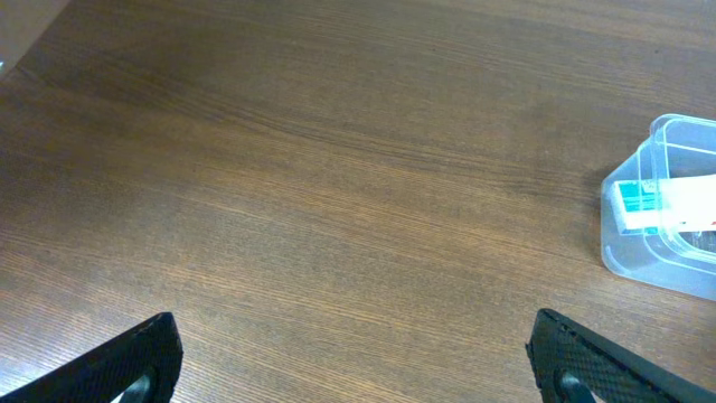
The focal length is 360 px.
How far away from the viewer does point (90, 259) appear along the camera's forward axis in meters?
0.36

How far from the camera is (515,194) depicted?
1.289 ft

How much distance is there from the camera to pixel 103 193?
15.39 inches

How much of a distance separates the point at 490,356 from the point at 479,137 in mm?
237

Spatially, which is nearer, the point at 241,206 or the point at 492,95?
the point at 241,206

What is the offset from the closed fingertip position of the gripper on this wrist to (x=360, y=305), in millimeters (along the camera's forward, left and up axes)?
(248, -2, -63)

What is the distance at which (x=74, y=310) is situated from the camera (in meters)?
0.34

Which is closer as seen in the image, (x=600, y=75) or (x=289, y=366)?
(x=289, y=366)

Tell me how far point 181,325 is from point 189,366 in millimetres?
38

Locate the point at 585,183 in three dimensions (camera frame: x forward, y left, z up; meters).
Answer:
(0.399, -0.250, 0.022)

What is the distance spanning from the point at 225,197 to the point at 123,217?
0.11 m

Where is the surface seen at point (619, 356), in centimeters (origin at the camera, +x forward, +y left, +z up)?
(6.8, -4.9, -2.9)

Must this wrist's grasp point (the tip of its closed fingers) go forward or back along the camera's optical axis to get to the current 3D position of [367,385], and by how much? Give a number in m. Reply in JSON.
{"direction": "forward", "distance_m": 0.221}

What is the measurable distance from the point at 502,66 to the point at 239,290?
0.42 m

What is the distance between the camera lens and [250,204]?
1.267ft

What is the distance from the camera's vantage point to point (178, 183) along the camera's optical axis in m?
0.40

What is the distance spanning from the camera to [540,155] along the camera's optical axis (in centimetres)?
41.3

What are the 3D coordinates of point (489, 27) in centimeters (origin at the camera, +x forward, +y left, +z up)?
(49.8, -17.9, 24.2)

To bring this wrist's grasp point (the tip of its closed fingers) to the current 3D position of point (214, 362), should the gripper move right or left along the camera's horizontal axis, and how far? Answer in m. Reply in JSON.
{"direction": "left", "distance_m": 0.129}

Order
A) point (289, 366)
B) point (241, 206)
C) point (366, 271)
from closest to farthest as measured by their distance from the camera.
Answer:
point (289, 366), point (366, 271), point (241, 206)

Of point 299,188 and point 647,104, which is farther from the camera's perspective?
point 647,104

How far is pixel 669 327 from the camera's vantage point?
337 millimetres

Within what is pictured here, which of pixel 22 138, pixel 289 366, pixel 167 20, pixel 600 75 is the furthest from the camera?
pixel 167 20

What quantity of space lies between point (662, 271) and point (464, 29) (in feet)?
1.21

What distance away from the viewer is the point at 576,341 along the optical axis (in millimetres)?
76

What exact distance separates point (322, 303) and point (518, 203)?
0.756 ft

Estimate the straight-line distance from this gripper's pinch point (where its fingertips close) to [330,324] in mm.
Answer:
255
